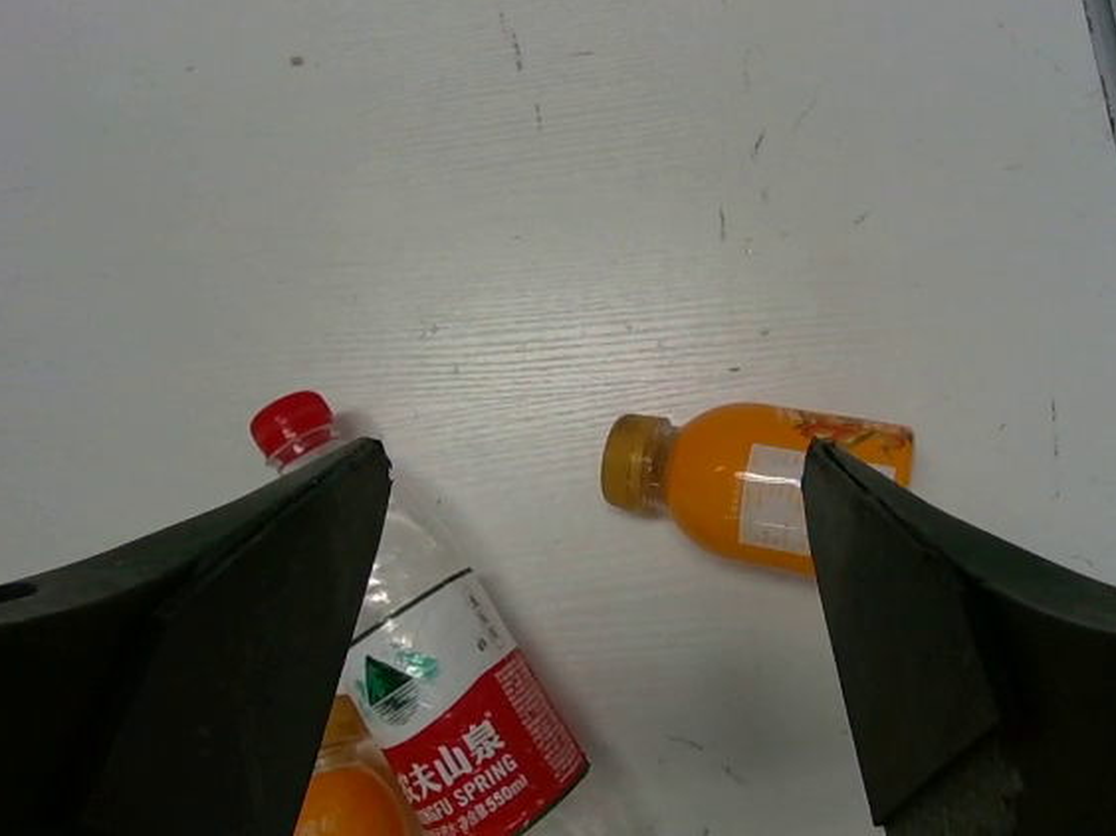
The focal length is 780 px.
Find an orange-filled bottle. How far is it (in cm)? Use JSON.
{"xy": [726, 470], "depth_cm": 29.0}
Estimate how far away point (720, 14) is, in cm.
37.9
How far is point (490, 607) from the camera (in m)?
0.31
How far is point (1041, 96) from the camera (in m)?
0.36
